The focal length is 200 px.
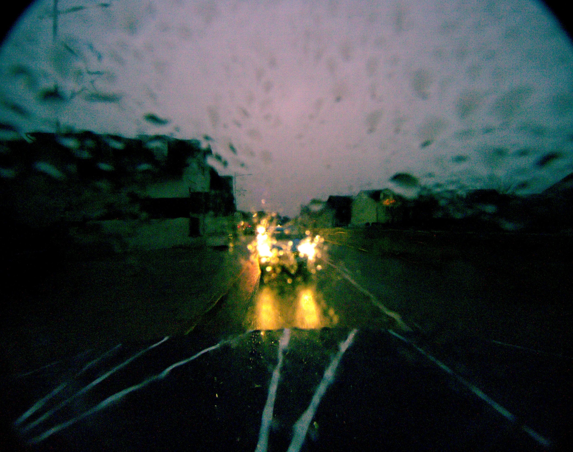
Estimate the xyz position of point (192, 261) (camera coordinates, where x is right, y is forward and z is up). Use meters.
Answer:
(-4.69, 9.91, -1.64)

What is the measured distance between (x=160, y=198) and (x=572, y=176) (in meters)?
48.9

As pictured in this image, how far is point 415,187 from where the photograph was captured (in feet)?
116

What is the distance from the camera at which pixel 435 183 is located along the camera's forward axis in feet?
112

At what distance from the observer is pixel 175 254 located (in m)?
11.7

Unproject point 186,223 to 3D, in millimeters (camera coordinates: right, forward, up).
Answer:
(-7026, 13926, 317)

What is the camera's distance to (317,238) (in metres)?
23.4

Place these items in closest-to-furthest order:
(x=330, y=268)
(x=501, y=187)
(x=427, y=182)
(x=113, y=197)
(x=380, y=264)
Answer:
(x=330, y=268) → (x=380, y=264) → (x=501, y=187) → (x=113, y=197) → (x=427, y=182)

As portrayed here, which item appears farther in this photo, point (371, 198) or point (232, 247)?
point (371, 198)

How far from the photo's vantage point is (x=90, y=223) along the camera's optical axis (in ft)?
43.2

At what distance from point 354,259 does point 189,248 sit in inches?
433

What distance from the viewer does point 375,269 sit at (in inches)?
297

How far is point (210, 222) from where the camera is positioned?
24644 millimetres

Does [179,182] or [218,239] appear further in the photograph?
[179,182]

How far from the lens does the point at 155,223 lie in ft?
44.9

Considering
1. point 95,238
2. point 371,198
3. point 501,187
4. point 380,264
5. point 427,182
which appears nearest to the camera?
point 380,264

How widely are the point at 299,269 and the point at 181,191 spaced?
14664 millimetres

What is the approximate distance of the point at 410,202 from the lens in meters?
38.5

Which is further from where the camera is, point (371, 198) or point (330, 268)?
point (371, 198)

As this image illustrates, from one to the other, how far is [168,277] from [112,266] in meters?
3.39

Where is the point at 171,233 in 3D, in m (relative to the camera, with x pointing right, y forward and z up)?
(-7.97, 13.82, -0.36)

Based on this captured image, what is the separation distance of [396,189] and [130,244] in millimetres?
51689

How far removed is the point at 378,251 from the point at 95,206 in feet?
70.1
